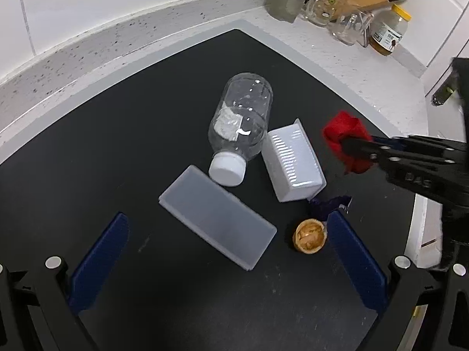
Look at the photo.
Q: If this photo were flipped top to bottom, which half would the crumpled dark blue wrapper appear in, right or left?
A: Right
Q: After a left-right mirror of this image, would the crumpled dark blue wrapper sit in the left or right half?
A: Left
